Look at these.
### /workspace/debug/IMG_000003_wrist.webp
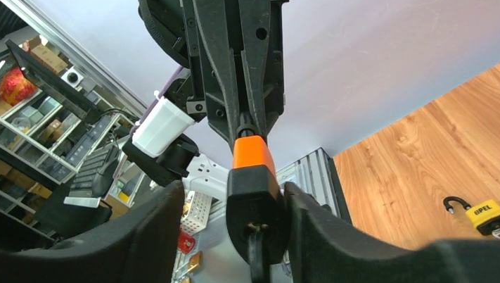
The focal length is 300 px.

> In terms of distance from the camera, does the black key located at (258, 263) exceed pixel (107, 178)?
no
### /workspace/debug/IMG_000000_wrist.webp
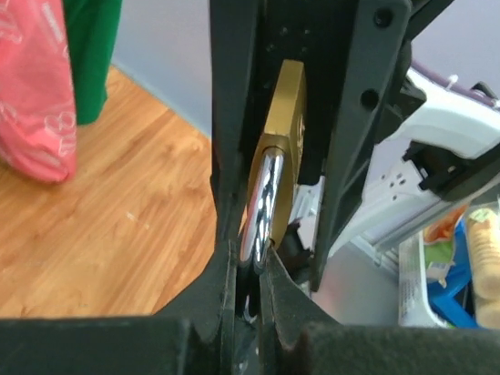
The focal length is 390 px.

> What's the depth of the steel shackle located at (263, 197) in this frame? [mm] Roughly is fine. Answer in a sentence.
The camera is separated from the steel shackle located at (263, 197) by 126 millimeters.
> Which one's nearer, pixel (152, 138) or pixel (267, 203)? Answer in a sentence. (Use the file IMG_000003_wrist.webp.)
Between pixel (152, 138) and pixel (267, 203), the lens is nearest to pixel (267, 203).
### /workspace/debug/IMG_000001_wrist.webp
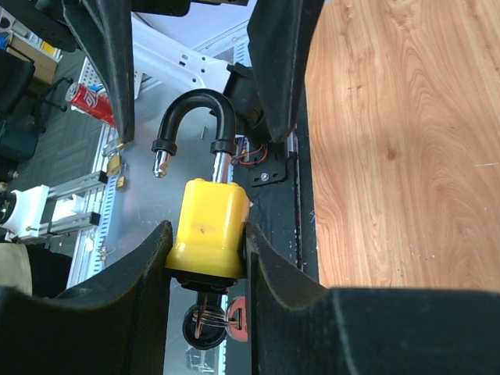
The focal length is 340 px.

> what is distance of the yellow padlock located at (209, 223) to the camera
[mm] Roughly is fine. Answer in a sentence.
In this image, the depth of the yellow padlock located at (209, 223) is roughly 119 millimeters.
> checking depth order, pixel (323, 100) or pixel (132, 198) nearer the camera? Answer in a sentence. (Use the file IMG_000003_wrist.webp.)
Of pixel (323, 100) and pixel (132, 198), the camera is closer to pixel (323, 100).
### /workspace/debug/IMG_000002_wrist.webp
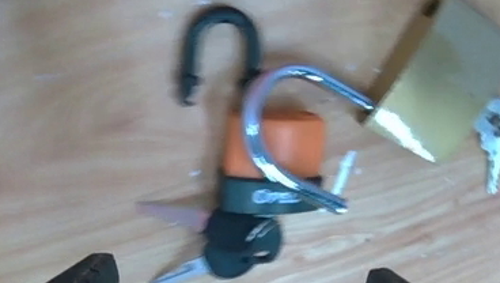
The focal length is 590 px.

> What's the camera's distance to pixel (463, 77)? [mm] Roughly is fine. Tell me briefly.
In camera coordinates, pixel (463, 77) has a depth of 268 millimeters.
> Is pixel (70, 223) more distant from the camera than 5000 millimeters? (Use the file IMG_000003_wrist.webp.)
no
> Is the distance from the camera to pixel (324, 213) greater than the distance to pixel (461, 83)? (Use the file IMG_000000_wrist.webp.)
no
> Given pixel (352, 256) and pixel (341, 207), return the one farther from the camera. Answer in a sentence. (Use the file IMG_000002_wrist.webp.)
Between pixel (352, 256) and pixel (341, 207), the one lying at greater depth is pixel (352, 256).
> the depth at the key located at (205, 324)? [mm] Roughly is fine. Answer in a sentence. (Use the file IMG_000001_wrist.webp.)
The camera sees the key located at (205, 324) at a depth of 124 millimeters.
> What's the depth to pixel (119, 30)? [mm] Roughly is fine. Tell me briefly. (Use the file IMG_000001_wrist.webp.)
The picture puts pixel (119, 30) at a depth of 112 millimeters.
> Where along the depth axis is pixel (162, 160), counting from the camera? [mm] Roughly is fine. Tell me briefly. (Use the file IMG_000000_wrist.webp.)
The z-distance from the camera to pixel (162, 160) is 750 millimeters.
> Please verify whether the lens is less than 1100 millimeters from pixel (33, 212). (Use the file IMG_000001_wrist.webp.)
yes
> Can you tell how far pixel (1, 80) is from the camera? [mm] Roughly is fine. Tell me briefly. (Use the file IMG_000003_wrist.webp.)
The distance from the camera to pixel (1, 80) is 3921 millimeters.
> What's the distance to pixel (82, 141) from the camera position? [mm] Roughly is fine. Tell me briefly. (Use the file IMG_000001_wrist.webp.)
Measured from the camera, pixel (82, 141) is 2693 millimeters away.
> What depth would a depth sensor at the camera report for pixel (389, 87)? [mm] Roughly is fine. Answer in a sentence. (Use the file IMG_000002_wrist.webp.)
From where the picture was taken, pixel (389, 87) is about 264 millimeters away.
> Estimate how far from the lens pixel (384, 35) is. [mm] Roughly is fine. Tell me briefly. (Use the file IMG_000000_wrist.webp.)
The camera sees pixel (384, 35) at a depth of 158 millimeters.
